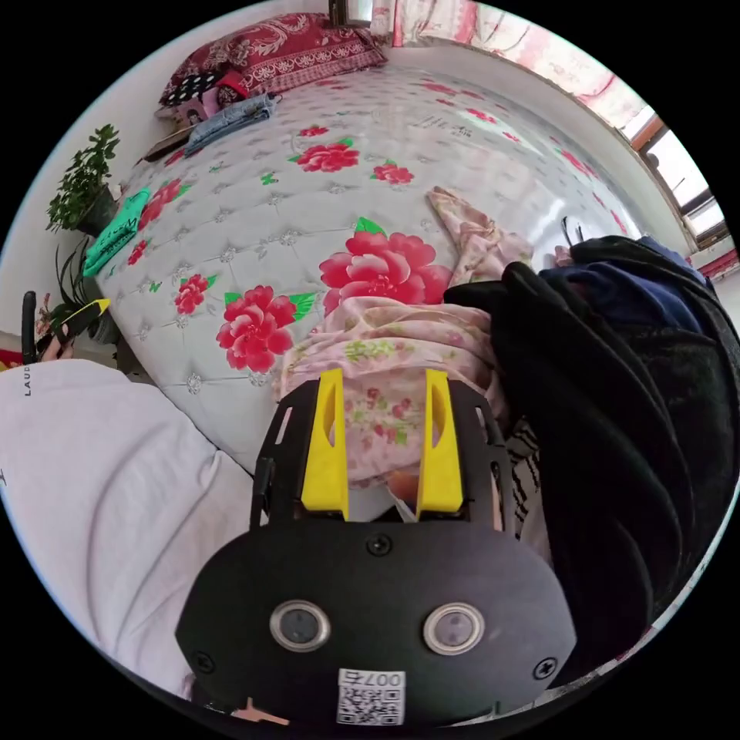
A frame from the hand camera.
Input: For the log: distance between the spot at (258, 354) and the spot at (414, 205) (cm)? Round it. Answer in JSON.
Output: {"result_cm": 44}
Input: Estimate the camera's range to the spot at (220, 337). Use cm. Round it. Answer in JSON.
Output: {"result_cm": 34}
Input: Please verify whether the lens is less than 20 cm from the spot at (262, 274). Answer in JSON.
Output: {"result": false}
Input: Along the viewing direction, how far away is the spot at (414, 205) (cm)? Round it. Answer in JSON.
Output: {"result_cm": 38}
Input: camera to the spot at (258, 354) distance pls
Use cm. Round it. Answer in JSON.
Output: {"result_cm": 34}
